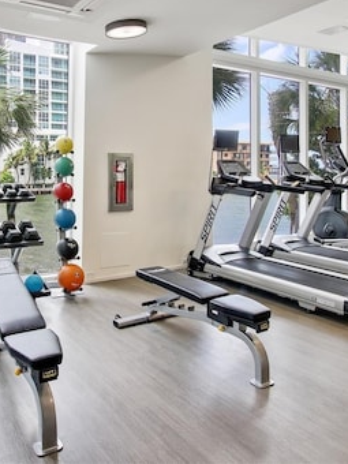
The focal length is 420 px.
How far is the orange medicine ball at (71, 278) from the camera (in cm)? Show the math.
Edge pixels: (71, 262), (71, 293)
True span: about 32.4 cm
Span in pixels = 293 - 262 = 31 px
Depth = focal length * true span / span in pixels = 420 * 32.4 / 31 = 439.0 cm
